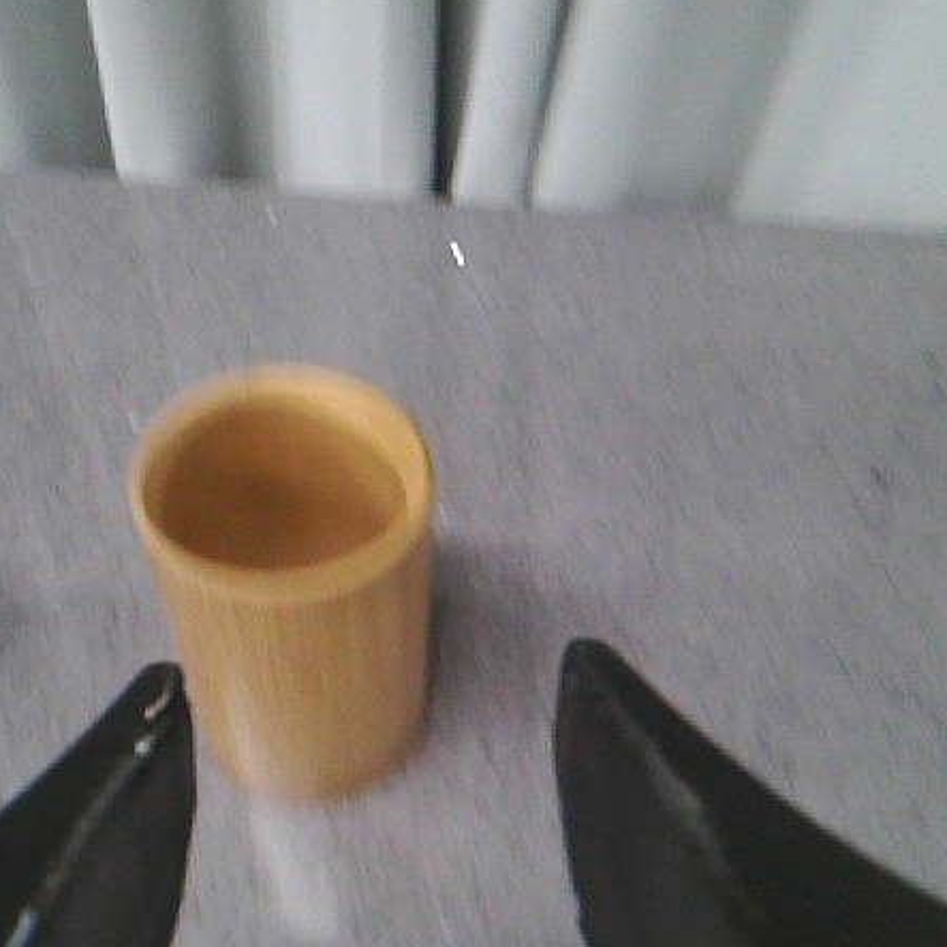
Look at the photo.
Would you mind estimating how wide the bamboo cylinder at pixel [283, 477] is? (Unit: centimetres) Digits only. 7.1
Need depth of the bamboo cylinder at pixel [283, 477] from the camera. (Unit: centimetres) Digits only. 32.7
